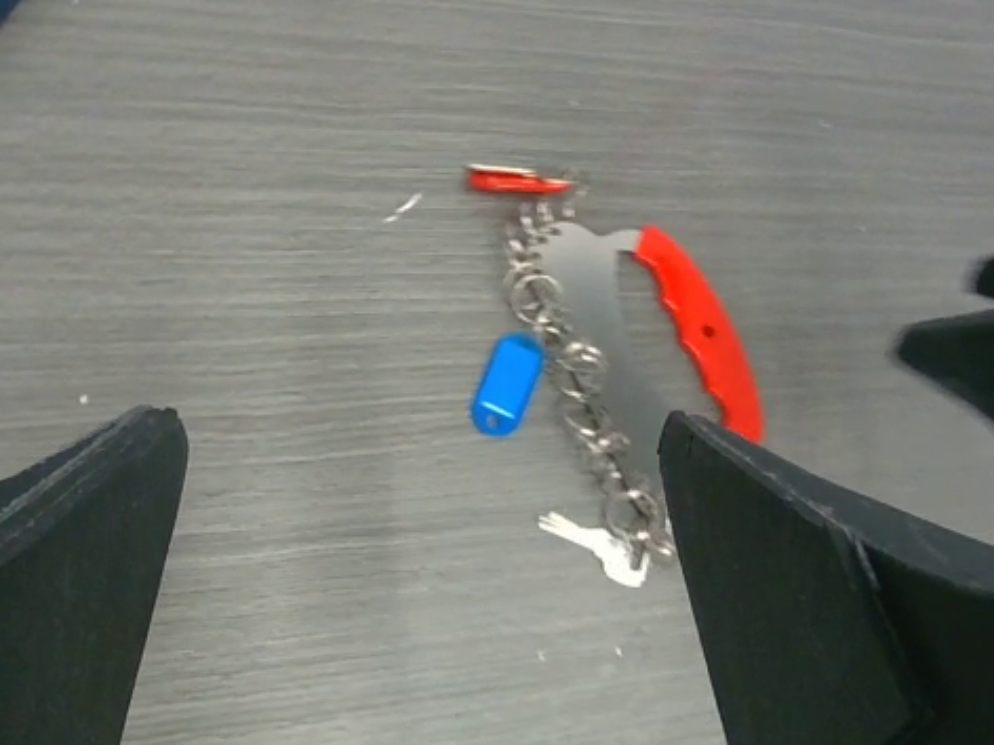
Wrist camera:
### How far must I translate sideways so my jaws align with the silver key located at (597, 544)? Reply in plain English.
I'd say 7.2 cm right.

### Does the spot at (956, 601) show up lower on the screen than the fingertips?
Yes.

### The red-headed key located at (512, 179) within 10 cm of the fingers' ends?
No.

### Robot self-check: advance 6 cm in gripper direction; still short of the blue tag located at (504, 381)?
Yes.

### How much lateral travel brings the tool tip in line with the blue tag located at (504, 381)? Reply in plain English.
It comes to 3.3 cm right.

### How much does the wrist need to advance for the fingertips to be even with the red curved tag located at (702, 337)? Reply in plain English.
About 16.7 cm, forward only.

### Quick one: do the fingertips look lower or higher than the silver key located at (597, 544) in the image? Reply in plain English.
The fingertips are higher in the image.

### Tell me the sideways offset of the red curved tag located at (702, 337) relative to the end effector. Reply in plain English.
Around 13.0 cm right.

